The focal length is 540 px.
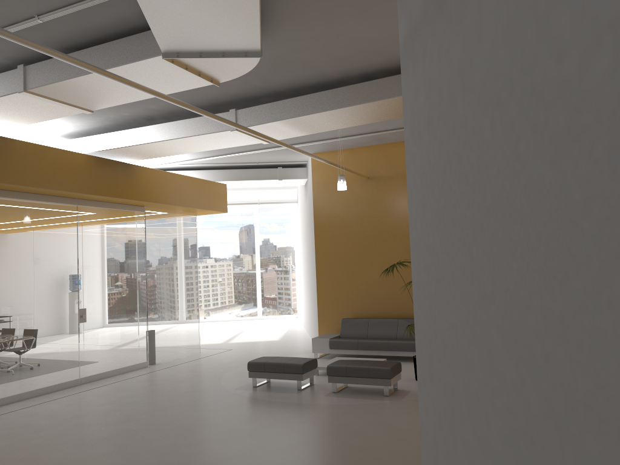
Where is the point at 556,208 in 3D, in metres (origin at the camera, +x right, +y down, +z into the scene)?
(0.97, -0.09, 2.10)

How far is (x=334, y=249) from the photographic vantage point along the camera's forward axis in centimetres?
1208

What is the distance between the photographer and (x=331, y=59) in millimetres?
6771

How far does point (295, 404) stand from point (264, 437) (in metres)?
1.42

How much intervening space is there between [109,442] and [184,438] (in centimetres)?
85

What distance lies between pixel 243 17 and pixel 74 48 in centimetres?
254

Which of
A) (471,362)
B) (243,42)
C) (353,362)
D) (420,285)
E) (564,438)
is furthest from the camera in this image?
(353,362)

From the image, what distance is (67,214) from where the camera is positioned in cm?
940

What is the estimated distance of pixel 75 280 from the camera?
9.47m

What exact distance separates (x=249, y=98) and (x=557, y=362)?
688 cm

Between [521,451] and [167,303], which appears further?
[167,303]

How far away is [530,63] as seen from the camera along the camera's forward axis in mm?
2264

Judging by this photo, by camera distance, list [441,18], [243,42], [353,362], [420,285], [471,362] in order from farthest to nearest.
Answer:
1. [353,362]
2. [243,42]
3. [420,285]
4. [441,18]
5. [471,362]

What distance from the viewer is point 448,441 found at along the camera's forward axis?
3482 mm

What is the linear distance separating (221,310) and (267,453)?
14736mm

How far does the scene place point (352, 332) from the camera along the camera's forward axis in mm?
11320

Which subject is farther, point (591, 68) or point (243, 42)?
point (243, 42)

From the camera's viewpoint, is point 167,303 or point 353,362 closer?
point 353,362

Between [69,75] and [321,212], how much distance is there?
23.1 ft

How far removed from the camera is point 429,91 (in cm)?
362

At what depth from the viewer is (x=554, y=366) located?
2.16 meters

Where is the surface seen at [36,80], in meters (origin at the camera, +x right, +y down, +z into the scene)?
(-3.19, -1.77, 6.25)

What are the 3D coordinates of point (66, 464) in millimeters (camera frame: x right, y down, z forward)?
(-2471, 2354, 5445)
